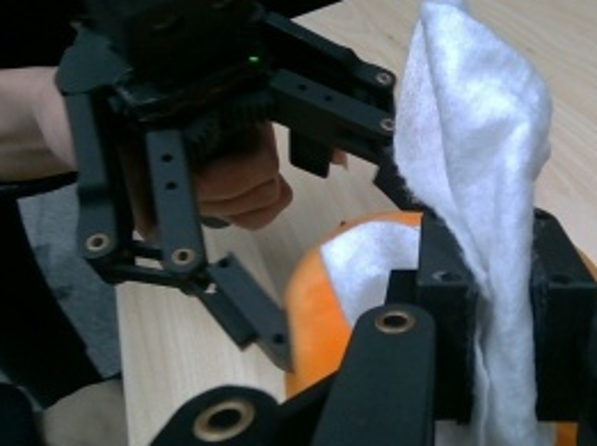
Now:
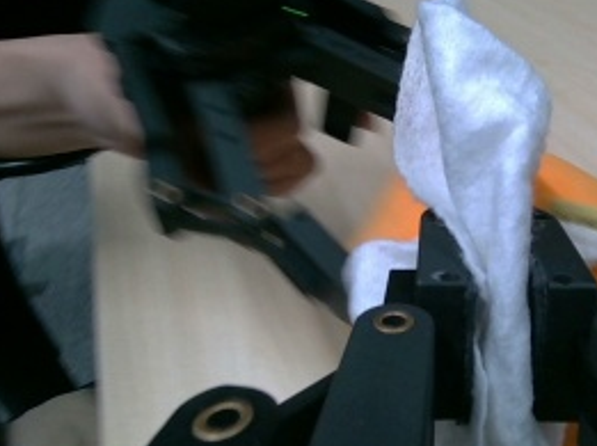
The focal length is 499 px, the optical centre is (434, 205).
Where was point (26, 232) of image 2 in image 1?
[48, 240]
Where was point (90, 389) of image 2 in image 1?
[117, 380]
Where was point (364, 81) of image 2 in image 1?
moved
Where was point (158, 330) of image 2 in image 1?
[172, 318]
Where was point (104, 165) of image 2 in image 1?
hidden
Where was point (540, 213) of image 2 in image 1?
on the gripper
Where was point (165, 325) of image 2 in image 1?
[178, 314]
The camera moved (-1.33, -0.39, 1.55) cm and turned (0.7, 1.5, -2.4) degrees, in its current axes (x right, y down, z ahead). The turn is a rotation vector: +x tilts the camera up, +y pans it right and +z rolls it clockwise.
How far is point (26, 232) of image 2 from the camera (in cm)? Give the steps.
Same point in image 1: (48, 240)
Lens distortion: small
With the camera's turn undone = (48, 240) rotated by (-0.7, -1.5, 2.4) degrees = (25, 230)
Parallax in y = 230 - 232 = -2 px, too small to triangulate
Depth: about 129.8 cm
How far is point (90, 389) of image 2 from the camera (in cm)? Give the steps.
Same point in image 1: (117, 380)
Lens distortion: small
With the camera's turn undone = (117, 380) rotated by (-0.7, -1.5, 2.4) degrees = (90, 376)
Parallax in y = 376 - 389 = -13 px
Pixels from centre = 376 - 205 = 171 px
Depth = (focal length * move down - pixels from centre * move ahead) / parallax = (499 * (-0.39) - 171 * 1.55) / (-13) = (-194.61 - 265.05) / (-13) = -459.66 / (-13) = 35.4 cm
